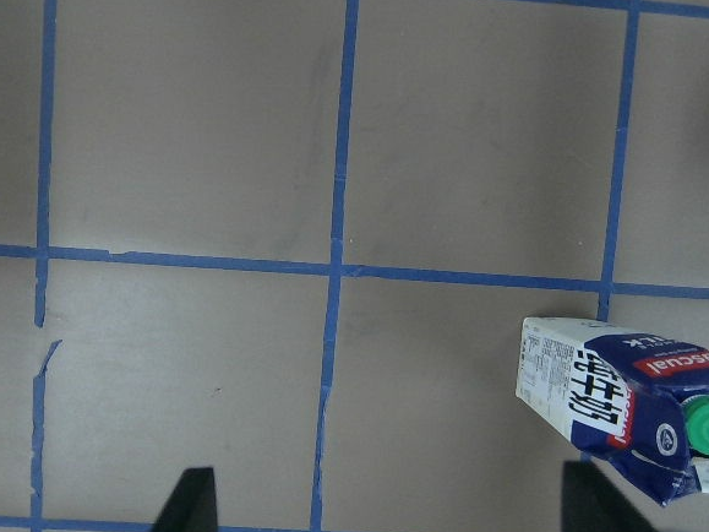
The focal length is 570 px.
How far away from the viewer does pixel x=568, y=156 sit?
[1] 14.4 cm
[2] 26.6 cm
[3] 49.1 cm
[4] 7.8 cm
[3] 49.1 cm
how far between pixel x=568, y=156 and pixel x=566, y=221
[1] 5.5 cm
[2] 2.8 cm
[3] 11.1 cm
[1] 5.5 cm
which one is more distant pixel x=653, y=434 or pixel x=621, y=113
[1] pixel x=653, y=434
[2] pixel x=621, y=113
[2] pixel x=621, y=113
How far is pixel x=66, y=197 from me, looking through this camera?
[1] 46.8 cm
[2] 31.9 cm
[1] 46.8 cm
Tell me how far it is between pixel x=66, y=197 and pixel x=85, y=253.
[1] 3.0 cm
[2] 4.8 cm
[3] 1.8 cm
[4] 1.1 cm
[2] 4.8 cm
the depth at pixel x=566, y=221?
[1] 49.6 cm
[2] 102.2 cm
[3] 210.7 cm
[1] 49.6 cm
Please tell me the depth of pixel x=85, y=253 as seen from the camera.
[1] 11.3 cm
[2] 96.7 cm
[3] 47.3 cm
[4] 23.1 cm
[3] 47.3 cm
